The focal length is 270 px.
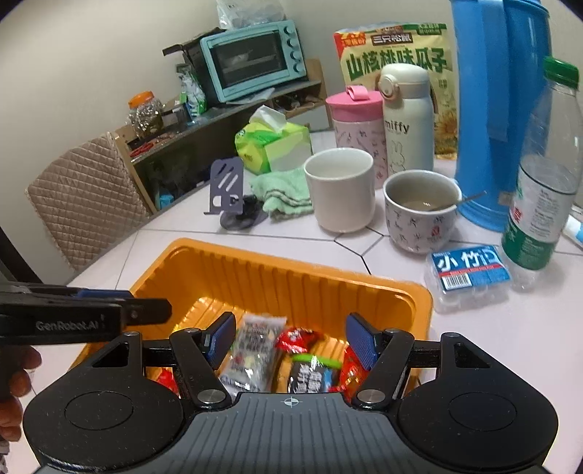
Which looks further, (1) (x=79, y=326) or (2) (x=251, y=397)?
(1) (x=79, y=326)

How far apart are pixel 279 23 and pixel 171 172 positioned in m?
0.856

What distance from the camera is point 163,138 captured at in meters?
0.834

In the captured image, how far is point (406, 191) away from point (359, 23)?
0.926 meters

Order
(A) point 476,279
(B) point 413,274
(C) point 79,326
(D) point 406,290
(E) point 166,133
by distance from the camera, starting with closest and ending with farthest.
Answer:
(C) point 79,326, (D) point 406,290, (A) point 476,279, (B) point 413,274, (E) point 166,133

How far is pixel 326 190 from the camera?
29.7 cm

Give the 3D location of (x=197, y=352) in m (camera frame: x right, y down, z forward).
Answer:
(-0.029, 0.031, 0.077)

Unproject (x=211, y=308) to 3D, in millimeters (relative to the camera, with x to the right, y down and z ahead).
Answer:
(-91, 64, 299)

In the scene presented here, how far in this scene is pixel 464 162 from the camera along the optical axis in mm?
289

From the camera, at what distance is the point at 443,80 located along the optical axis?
0.329 metres

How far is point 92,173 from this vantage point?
806mm

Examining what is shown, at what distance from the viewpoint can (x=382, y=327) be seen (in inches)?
8.07

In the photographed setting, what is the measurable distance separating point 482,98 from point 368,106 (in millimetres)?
155

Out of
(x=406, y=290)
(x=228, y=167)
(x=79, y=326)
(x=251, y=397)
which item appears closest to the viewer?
(x=251, y=397)

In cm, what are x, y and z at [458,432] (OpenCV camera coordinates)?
(3.5, 3.7, 3.9)

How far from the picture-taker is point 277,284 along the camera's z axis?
24.2 cm

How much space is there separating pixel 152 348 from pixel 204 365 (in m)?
0.025

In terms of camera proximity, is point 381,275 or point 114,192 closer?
point 381,275

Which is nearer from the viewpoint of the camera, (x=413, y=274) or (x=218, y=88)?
(x=413, y=274)

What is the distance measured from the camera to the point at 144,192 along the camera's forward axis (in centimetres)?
83.3

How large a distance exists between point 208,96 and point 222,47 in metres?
0.225

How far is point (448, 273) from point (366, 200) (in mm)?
128

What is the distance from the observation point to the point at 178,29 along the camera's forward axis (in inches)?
34.35
